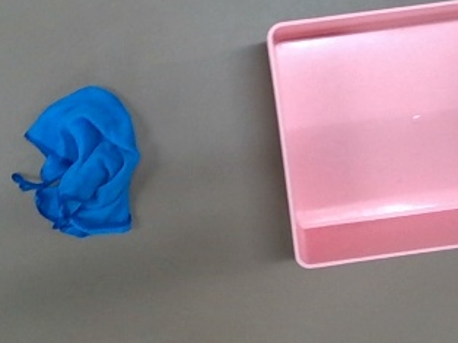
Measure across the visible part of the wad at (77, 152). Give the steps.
Actual size: about 16.7 cm
Edge pixels: (67, 234), (85, 88)
Size in pixels = sqrt((85 - 67)^2 + (234 - 88)^2) = 147 px
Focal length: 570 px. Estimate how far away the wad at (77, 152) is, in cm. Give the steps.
Depth = focal length * actual size / size in pixels = 570 * 16.7 / 147 = 64.8 cm
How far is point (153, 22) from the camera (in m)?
0.62
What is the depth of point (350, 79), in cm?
62.5
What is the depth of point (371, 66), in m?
0.62
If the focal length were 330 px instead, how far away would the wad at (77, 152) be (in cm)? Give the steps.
Depth = focal length * actual size / size in pixels = 330 * 16.7 / 147 = 37.5 cm
